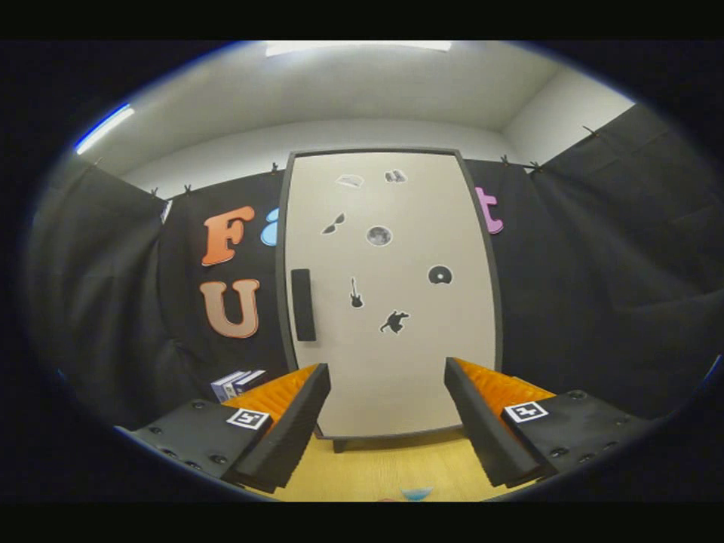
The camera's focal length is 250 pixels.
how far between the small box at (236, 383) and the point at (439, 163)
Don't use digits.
Seventy-nine centimetres
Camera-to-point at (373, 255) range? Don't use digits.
Forty-four centimetres
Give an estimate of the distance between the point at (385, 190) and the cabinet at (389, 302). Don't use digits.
Twenty-five centimetres
